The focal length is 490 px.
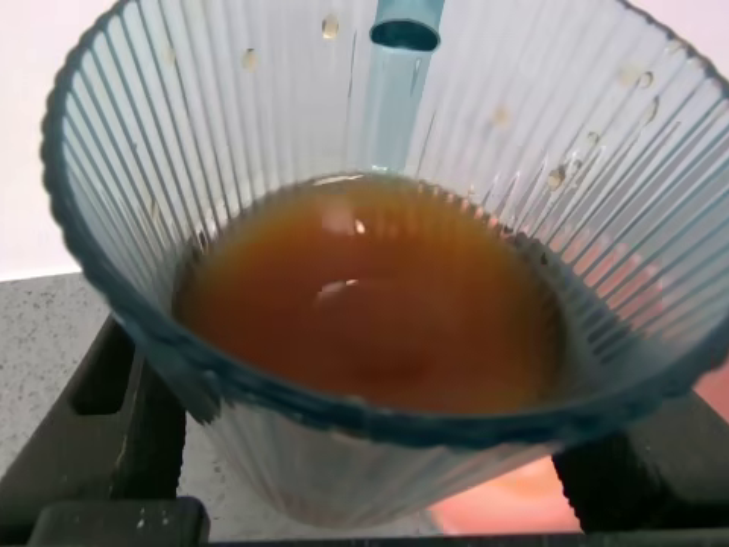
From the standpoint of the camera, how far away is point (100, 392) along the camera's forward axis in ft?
0.250

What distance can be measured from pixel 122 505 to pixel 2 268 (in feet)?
1.181

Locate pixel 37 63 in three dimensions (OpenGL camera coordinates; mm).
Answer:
(-157, 101, -218)

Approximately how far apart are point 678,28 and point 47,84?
312mm

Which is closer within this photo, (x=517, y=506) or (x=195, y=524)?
(x=195, y=524)

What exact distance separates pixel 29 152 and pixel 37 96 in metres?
0.041

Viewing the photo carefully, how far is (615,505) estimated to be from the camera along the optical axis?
8.1 cm

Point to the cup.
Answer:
(398, 183)

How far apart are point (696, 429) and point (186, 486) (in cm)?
24.9

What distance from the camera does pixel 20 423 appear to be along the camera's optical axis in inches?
10.90

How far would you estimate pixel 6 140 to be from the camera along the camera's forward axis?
0.811 ft

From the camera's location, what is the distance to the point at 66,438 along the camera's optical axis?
2.66 inches

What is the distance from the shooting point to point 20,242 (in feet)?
1.014

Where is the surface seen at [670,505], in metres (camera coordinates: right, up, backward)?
(0.041, -0.031, -0.070)

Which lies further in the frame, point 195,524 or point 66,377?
point 66,377

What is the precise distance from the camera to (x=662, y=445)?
76 millimetres

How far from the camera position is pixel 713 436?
3.03 inches
